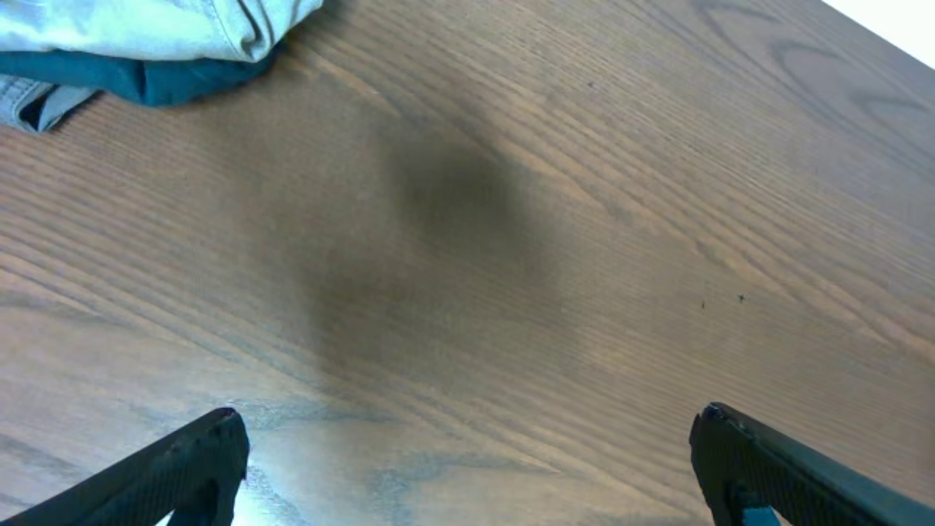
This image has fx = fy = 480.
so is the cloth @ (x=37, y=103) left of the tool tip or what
yes
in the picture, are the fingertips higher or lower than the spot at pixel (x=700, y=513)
higher
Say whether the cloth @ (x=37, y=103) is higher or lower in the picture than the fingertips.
higher
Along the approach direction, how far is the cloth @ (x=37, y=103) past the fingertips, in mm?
185 mm
